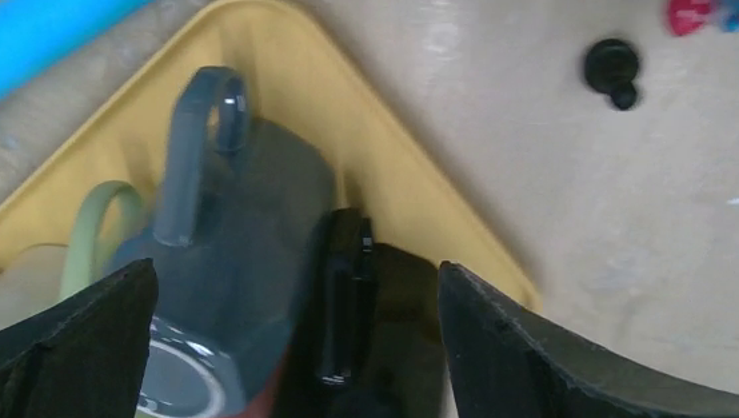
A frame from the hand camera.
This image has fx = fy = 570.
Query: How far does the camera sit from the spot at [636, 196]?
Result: 252 mm
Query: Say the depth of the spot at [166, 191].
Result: 196 mm
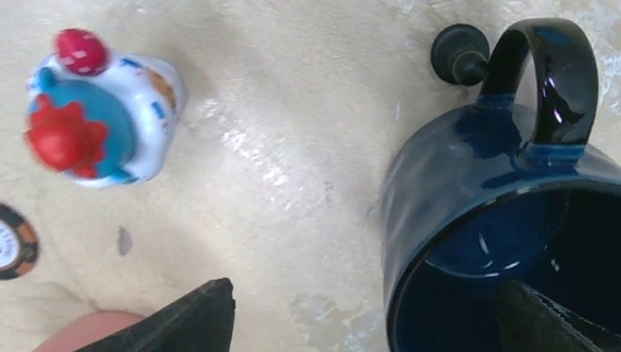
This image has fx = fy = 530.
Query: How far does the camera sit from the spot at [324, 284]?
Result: 239 mm
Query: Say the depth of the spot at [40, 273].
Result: 245 mm
